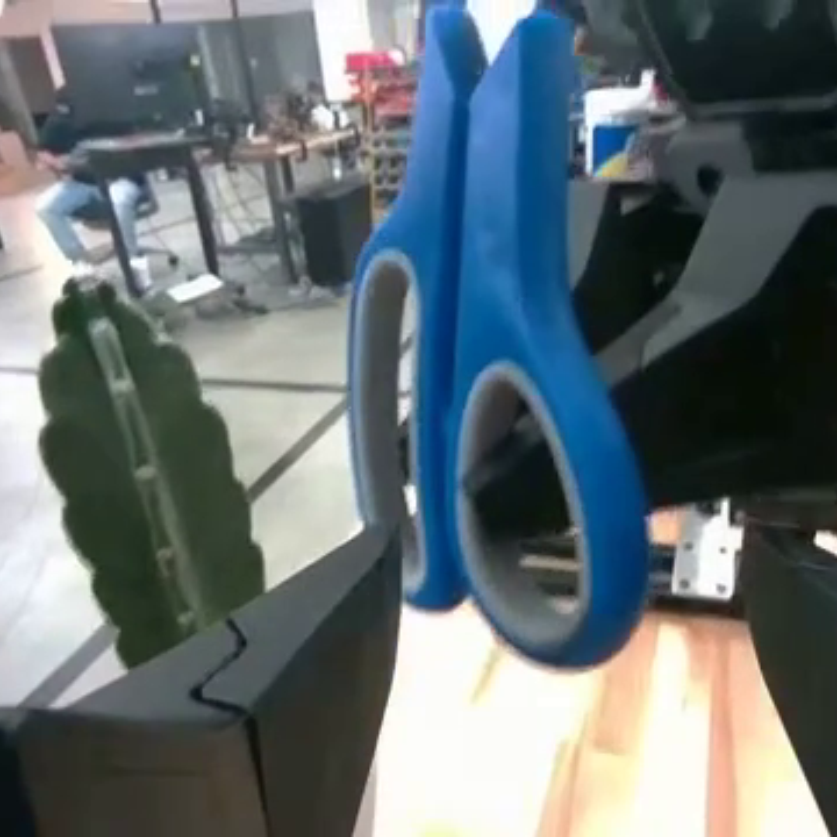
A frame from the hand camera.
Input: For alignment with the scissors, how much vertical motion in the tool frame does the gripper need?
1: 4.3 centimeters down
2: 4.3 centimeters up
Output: 2
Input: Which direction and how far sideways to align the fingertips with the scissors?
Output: 1.6 centimeters to the left.
